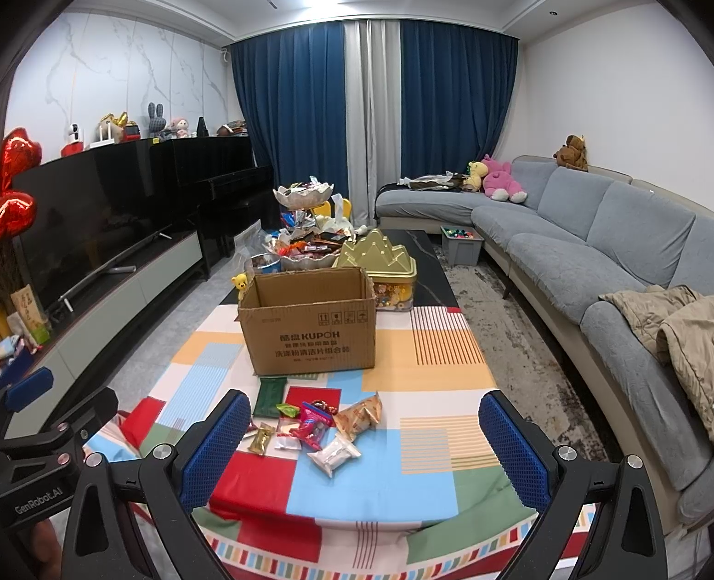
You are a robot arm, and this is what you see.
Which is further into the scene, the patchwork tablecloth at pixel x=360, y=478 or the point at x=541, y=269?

the point at x=541, y=269

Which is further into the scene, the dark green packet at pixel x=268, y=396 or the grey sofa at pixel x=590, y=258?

the grey sofa

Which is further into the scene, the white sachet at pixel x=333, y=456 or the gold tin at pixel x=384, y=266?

the gold tin

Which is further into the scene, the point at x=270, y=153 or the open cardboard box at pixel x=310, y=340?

the point at x=270, y=153

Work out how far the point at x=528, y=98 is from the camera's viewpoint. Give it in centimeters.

209.7 cm.

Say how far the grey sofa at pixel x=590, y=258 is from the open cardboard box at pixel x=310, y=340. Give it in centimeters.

roughly 132.0 cm

